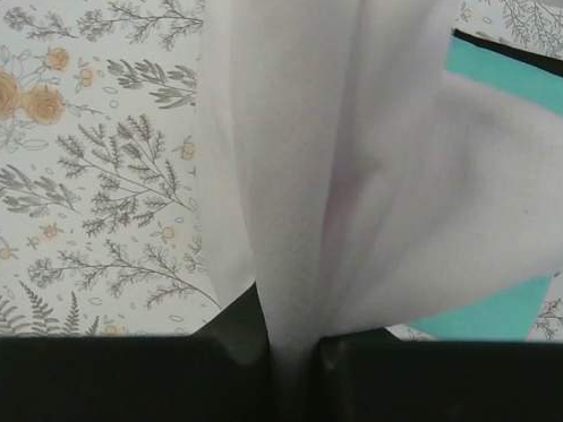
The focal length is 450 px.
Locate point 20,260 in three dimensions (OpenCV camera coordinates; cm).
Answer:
(-21.0, 4.0, 36.8)

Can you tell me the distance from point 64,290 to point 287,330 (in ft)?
1.102

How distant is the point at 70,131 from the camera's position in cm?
35.9

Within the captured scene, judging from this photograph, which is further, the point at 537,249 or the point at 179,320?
the point at 179,320

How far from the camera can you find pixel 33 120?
35.9 cm

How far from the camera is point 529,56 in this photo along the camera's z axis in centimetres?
31.6

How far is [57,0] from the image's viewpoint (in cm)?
35.2

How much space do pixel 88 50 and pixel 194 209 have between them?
0.495 ft

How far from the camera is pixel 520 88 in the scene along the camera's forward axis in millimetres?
290

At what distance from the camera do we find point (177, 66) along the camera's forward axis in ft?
1.152

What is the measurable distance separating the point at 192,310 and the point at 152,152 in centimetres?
13.1

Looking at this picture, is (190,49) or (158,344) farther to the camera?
(190,49)

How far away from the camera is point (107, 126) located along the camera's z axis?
1.171ft

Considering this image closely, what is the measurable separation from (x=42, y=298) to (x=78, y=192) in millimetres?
91

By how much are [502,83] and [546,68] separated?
0.174ft

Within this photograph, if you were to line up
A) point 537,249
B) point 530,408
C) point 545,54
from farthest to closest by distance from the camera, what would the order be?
point 545,54 → point 537,249 → point 530,408

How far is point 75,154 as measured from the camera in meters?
0.360

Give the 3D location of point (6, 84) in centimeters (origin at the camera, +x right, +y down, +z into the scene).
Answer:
(-21.8, -10.1, 35.8)

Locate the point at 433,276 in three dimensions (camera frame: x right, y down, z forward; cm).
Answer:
(3.6, 1.6, 10.4)

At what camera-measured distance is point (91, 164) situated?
1.180 ft

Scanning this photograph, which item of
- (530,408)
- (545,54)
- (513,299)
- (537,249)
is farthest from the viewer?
(545,54)

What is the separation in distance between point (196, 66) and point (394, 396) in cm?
35.2
